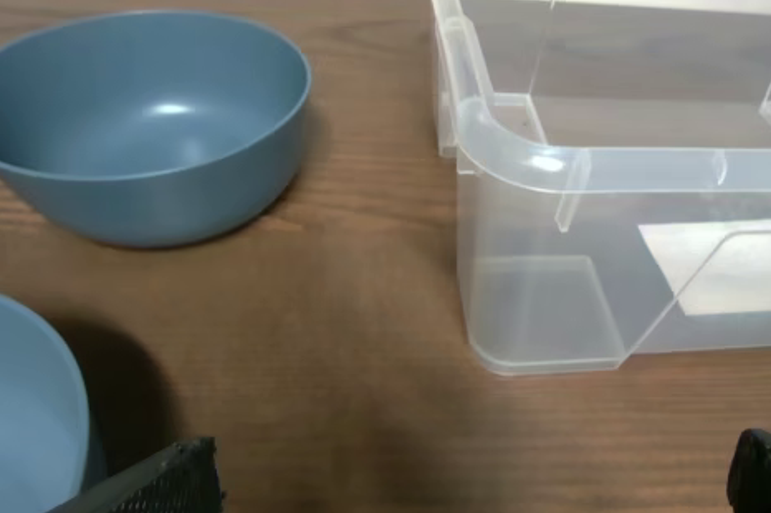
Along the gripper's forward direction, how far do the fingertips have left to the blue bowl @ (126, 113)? approx. 27.7 centimetres
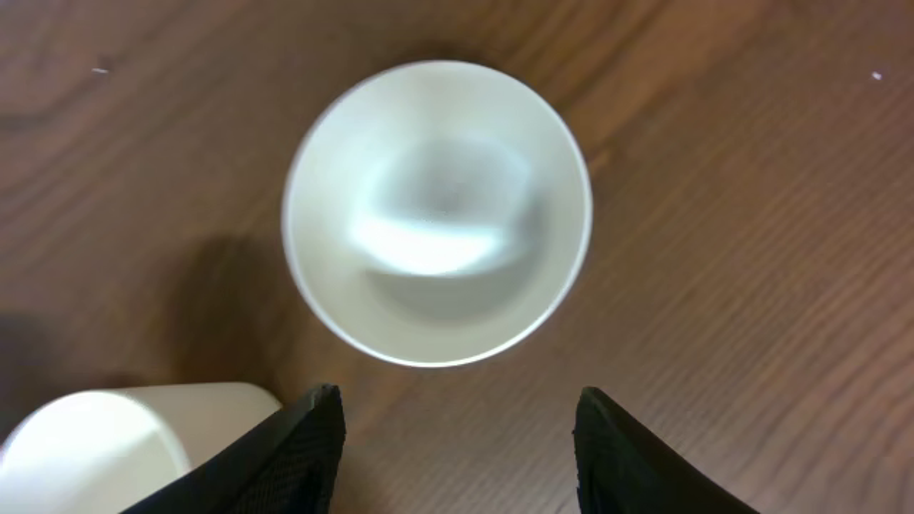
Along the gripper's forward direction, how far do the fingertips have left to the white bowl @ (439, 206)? approx. 14.1 centimetres
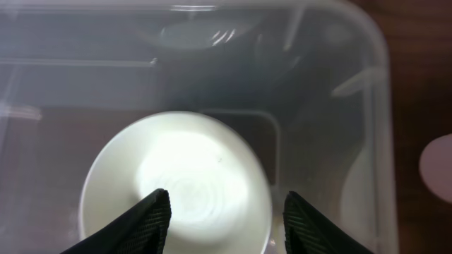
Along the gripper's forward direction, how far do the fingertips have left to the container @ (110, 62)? approx. 16.8 centimetres
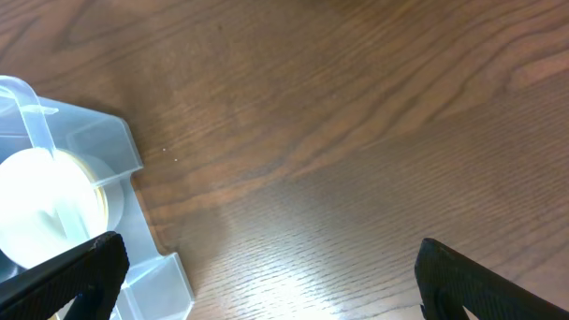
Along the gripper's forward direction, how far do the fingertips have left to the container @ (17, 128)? approx. 25.8 centimetres
